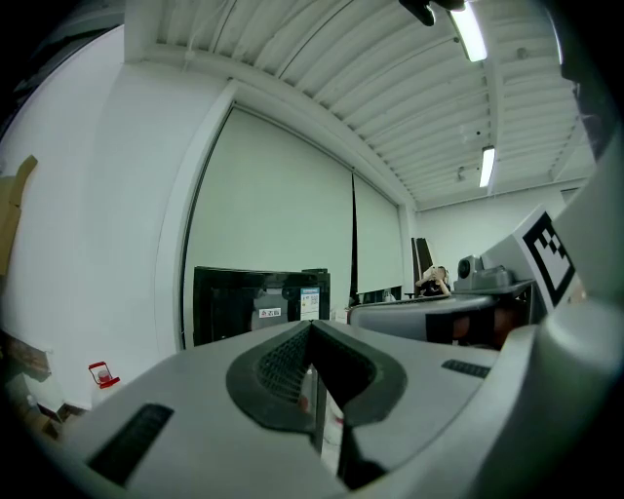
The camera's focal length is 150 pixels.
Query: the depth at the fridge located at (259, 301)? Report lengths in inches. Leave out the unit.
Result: 13.7
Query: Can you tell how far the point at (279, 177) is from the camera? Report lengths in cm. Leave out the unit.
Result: 128.8
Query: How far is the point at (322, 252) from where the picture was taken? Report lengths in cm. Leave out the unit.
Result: 155.2
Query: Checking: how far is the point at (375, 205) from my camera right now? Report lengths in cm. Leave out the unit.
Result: 247.9
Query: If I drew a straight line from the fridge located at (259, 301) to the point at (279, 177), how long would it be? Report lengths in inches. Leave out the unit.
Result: 48.9
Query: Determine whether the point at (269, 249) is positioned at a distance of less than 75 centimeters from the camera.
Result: No.
